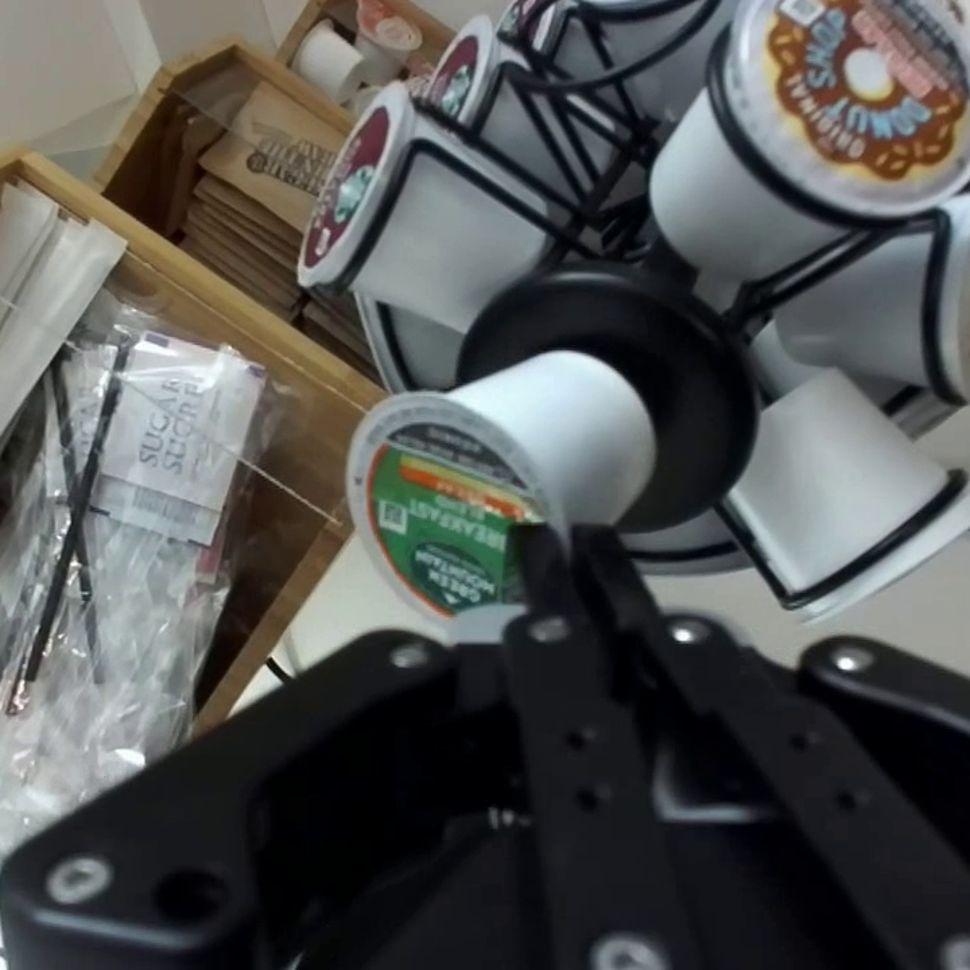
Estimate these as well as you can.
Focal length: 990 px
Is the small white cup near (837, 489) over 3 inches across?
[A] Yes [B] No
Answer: [B] No
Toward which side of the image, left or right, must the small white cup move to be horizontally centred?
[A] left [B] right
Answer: [A] left
